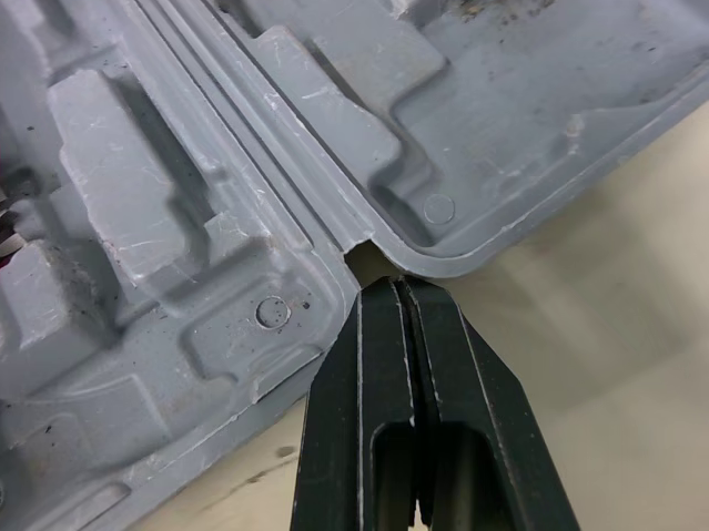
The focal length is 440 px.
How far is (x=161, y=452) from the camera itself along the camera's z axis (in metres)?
0.086

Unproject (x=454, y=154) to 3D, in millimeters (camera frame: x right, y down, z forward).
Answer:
(24, -27, 106)

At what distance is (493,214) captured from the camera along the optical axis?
0.307ft

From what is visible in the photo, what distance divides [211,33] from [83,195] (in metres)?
0.055

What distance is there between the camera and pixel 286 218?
10.0 cm

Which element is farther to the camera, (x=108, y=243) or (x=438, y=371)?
(x=108, y=243)

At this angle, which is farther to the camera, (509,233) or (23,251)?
(23,251)

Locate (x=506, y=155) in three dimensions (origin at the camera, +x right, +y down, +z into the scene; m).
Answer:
(0.036, -0.026, 0.104)

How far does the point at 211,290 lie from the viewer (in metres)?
0.109

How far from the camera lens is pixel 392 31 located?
118mm

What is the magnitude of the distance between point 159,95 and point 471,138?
86mm

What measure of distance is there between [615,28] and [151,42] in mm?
126

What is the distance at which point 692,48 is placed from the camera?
0.101m

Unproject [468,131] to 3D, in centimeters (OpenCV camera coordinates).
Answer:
(2.8, -3.3, 10.8)

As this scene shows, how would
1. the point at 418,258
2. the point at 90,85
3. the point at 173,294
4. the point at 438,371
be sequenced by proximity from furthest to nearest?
the point at 90,85 > the point at 173,294 > the point at 418,258 > the point at 438,371

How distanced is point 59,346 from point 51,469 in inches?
1.12

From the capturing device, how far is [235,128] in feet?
0.359

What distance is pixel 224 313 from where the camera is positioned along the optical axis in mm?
108

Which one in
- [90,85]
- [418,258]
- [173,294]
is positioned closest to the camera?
[418,258]

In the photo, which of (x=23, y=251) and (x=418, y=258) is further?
(x=23, y=251)

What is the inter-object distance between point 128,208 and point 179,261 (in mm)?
21

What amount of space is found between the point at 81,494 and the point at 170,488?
24mm

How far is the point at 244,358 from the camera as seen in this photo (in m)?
0.103
